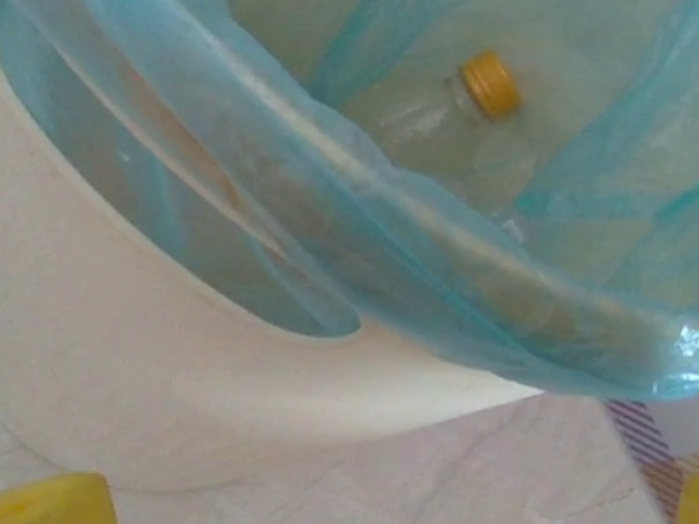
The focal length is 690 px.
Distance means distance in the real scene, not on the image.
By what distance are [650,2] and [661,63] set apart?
0.090 feet

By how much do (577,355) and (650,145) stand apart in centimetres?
17.5

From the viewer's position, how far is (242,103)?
84 mm

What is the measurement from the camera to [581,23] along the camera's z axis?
29.1 cm

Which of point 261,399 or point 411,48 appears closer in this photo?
point 261,399

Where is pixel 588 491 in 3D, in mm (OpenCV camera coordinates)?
(175, 168, 494)

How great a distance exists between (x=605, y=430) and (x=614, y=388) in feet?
1.508

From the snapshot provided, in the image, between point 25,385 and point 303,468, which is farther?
point 303,468

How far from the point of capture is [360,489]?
0.404 meters

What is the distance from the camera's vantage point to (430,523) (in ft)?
1.371

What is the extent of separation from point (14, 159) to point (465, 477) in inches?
14.55

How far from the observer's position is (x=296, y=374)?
0.505ft

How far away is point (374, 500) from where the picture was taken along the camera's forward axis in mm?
406

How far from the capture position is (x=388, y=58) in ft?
1.130

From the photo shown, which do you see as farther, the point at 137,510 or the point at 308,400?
the point at 137,510

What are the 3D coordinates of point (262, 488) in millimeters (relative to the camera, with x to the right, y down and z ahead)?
(-46, 122, 375)

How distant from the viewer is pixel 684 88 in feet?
0.809

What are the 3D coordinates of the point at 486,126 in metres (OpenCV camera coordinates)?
(0.067, -0.066, 0.329)

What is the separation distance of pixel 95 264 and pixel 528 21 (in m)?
0.235

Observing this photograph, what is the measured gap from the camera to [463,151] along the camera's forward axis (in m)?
0.337

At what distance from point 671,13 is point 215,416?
0.223 metres

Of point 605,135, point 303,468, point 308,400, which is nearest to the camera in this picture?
point 308,400

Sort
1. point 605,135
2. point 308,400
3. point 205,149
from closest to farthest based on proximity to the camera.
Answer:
point 205,149 < point 308,400 < point 605,135
